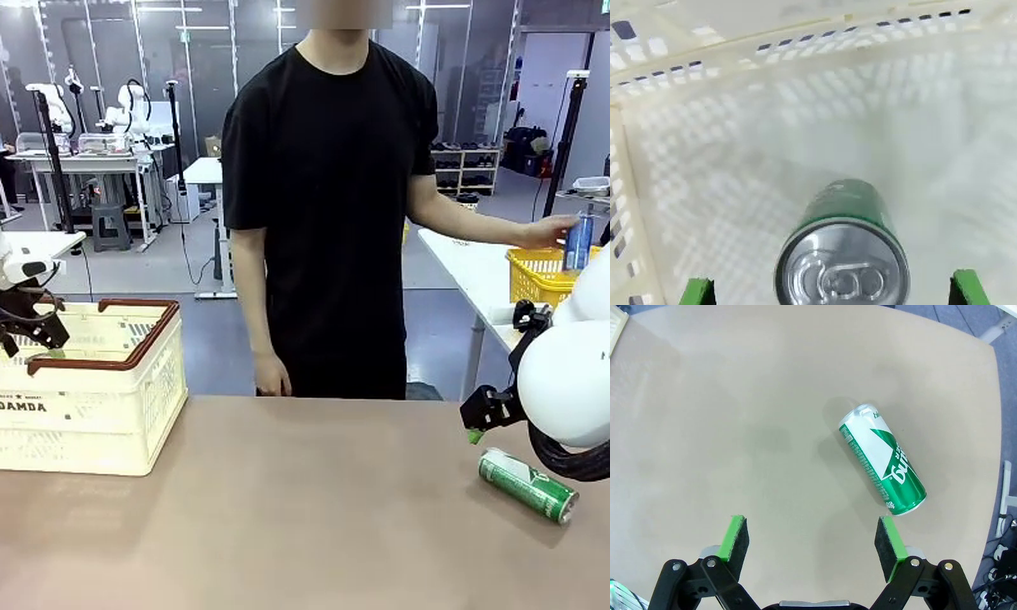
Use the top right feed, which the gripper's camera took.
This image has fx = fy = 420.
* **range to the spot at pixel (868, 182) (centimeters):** 28.0
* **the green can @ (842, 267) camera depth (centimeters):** 15.3
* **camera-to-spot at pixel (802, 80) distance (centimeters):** 27.7
